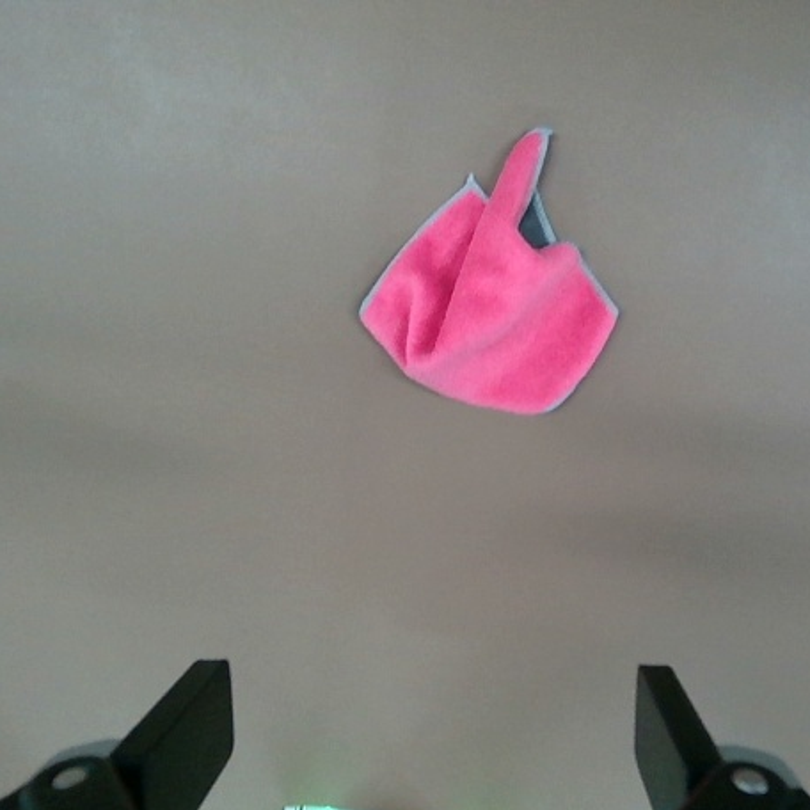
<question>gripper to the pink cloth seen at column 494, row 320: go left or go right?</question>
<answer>Right</answer>
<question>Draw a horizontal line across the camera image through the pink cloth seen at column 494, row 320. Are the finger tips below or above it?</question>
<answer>Below</answer>
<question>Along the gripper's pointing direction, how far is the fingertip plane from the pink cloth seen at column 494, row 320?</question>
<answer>Around 36.4 cm</answer>
